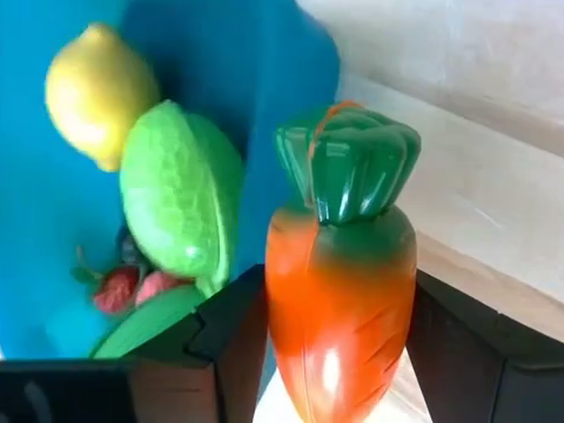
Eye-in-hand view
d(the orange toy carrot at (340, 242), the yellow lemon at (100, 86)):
118 millimeters
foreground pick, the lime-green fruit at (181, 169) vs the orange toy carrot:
the orange toy carrot
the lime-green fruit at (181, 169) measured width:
45 millimeters
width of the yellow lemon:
44 millimeters
